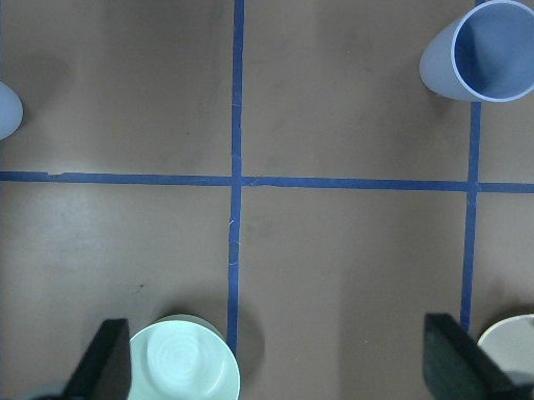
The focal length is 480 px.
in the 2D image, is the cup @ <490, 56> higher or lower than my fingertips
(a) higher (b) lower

(a)

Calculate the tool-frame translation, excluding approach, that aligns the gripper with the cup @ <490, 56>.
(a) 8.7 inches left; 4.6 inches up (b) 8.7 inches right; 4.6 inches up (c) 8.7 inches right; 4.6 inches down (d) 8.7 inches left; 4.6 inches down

(b)

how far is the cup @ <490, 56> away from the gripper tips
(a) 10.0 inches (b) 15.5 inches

(b)

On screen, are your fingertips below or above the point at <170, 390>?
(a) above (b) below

(a)

